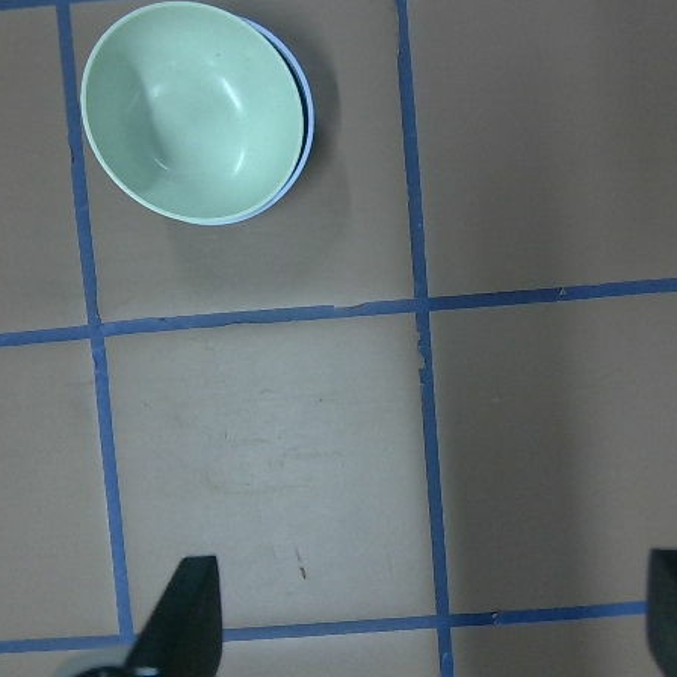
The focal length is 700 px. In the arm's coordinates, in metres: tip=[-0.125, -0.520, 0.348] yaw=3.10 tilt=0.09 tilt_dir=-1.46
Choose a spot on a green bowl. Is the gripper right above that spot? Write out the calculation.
Green bowl: pixel (191, 98)
Going straight down, the gripper lands at: (402, 381)
Error right in the picture ≈ -0.145 m
Error up in the picture ≈ 0.204 m
Picture right, in the arm's axes = (cos(yaw), sin(yaw)) = (cos(3.10), sin(3.10)) = (-0.999, 0.042)
Picture up, in the arm's axes = (-sin(yaw), cos(yaw)) = (-0.042, -0.999)
Move = error right * picture right + error up * picture up = -0.145 * (-0.999, 0.042) + 0.204 * (-0.042, -0.999) = (0.136, -0.210) m
New position = tip + move = (-0.125, -0.520) + (0.136, -0.210) = (0.011, -0.730) m
Length of the move = sqrt(0.136^2 + (-0.210)^2) = 0.250 m
Lined up (within 0.02 m)? 0.250 >= 0.02, so no
